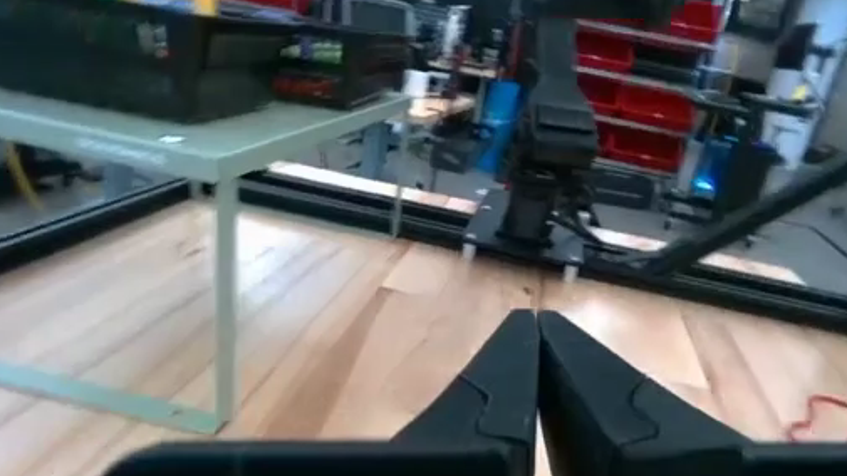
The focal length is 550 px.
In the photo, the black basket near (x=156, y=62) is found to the left of the gripper.
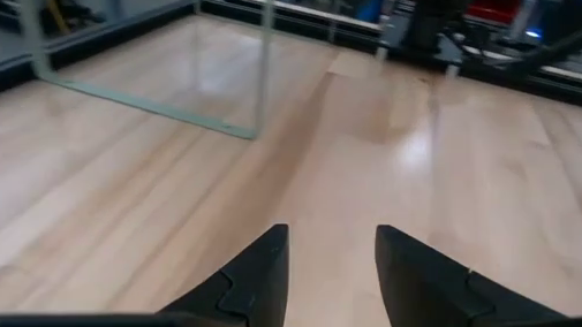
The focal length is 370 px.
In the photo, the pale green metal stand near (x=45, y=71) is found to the left of the gripper.
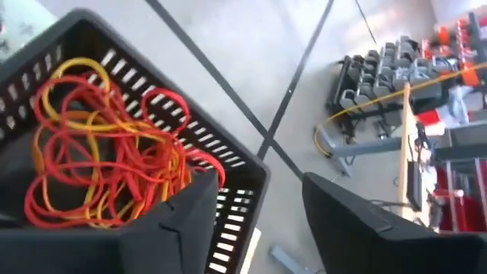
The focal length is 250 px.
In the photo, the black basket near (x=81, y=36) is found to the left of the gripper.
